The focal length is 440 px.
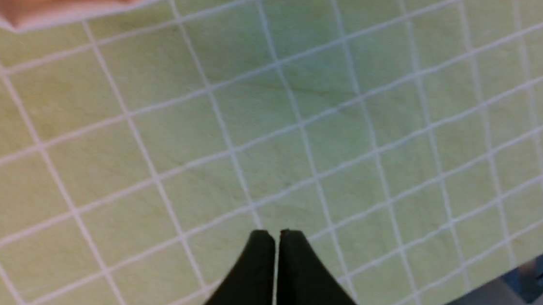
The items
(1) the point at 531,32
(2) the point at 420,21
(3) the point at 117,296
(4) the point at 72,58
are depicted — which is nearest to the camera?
(4) the point at 72,58

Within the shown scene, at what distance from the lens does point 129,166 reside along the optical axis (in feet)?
0.82

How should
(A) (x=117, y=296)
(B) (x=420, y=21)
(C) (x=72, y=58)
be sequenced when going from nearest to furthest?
1. (C) (x=72, y=58)
2. (A) (x=117, y=296)
3. (B) (x=420, y=21)

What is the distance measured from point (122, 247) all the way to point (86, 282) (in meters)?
0.03

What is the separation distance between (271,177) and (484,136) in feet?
0.57

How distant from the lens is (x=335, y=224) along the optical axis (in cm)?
30.3

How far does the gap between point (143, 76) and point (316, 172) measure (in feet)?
0.41

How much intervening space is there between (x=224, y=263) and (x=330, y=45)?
0.511ft

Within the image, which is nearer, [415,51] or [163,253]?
[163,253]

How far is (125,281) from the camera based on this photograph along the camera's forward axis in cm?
26.1

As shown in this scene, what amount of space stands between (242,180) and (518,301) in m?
0.36

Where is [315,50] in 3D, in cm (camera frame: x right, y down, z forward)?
(2.8, -6.5, 27.7)

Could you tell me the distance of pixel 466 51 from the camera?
1.036 feet

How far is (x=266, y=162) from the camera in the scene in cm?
27.6

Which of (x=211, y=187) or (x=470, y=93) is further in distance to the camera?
(x=470, y=93)

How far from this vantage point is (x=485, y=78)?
1.067 ft

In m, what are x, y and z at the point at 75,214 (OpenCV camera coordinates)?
(-0.110, 0.035, 0.244)

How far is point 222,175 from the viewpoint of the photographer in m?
0.27

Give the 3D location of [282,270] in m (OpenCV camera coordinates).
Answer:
(0.003, 0.027, 0.101)

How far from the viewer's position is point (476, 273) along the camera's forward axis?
35.7 centimetres

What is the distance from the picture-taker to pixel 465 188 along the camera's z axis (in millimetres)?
336

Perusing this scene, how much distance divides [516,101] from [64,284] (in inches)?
13.34

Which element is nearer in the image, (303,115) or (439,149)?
(303,115)
